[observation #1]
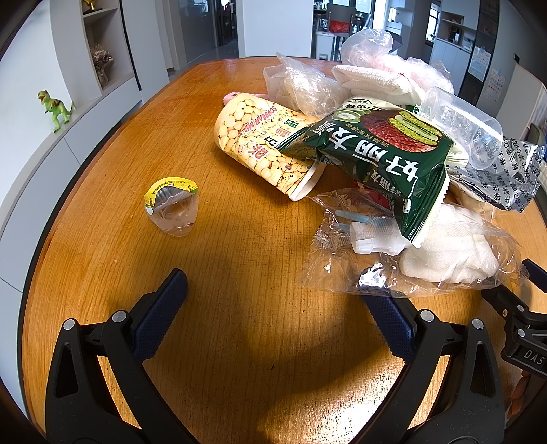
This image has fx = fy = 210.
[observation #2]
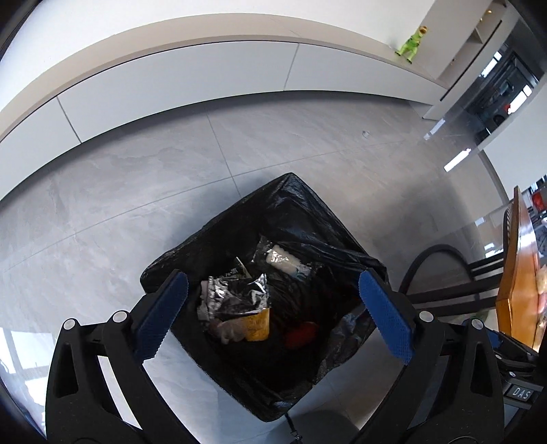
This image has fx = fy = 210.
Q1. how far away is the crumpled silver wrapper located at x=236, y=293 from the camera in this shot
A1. 16.2 inches

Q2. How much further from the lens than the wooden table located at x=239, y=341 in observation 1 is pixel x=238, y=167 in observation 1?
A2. 2.7 inches

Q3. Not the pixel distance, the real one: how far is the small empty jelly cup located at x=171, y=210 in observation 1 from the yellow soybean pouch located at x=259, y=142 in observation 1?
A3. 3.0 inches

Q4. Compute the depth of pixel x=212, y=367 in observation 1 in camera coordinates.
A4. 3.3 inches

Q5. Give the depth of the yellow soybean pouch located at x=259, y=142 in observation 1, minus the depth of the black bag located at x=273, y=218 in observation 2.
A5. -11.4 inches

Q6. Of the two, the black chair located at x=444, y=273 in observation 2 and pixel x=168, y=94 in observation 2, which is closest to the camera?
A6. pixel x=168, y=94 in observation 2

